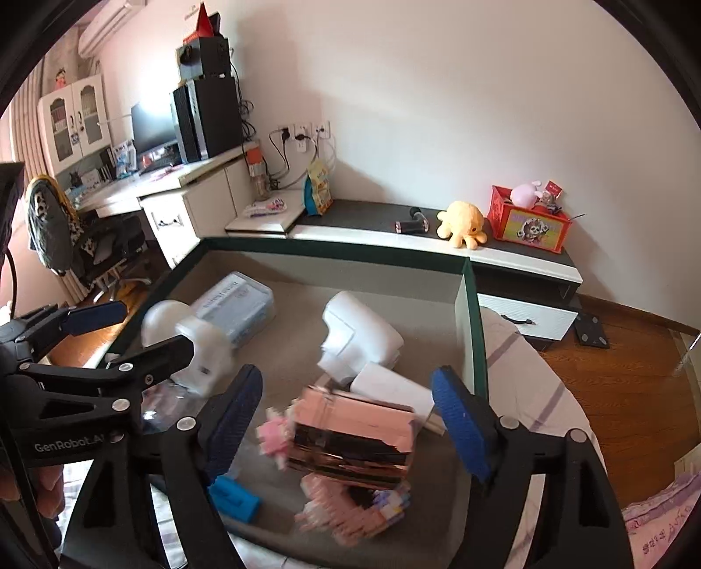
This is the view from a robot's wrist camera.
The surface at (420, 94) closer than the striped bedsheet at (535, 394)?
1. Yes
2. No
2
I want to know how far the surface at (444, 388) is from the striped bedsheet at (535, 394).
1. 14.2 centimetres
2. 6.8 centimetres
1
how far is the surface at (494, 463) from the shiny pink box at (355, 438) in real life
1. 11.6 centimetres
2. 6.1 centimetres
2
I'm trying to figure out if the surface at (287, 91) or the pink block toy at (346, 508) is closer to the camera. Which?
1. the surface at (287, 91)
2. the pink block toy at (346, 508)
2
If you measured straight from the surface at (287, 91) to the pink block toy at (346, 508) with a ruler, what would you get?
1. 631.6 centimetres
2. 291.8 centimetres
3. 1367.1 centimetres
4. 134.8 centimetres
4
